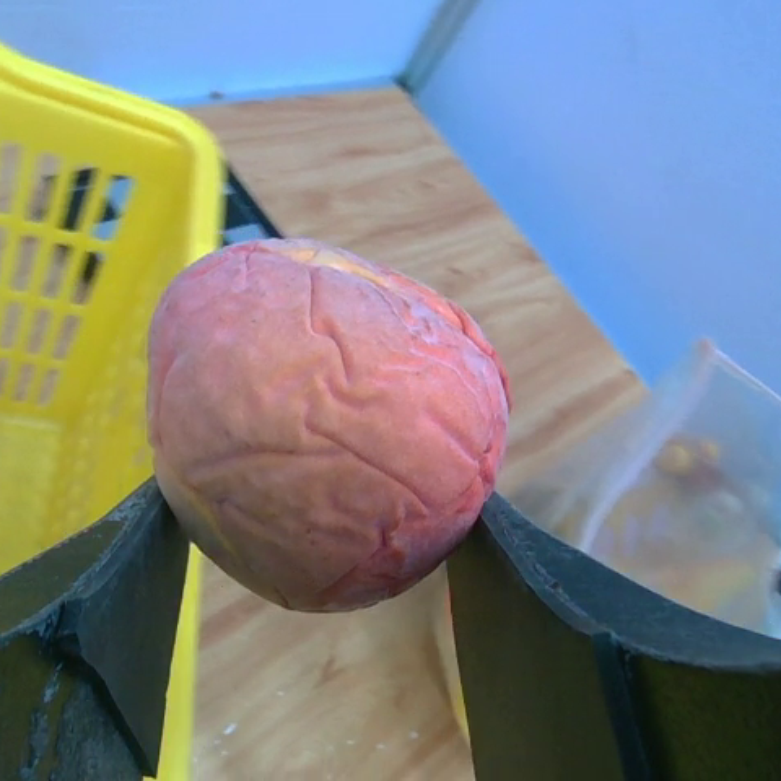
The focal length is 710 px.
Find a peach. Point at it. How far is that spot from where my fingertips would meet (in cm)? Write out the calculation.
Where the fingertips would meet: pixel (319, 479), depth ≈ 14.9 cm
Peach: pixel (324, 420), depth ≈ 10.0 cm
Forward = object depth − fingertip depth = 10.0 − 14.9 = -4.9 cm
Right of the fingertips ≈ 0.1 cm
Down from the fingertips ≈ -1.4 cm
Straight-line distance = √(forward² + right² + down²) = √((-4.9)² + 0.1² + (-1.4)²) = 5.1 cm
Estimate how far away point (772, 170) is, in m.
0.674
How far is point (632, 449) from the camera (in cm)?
27.8
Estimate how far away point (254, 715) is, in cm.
42.7
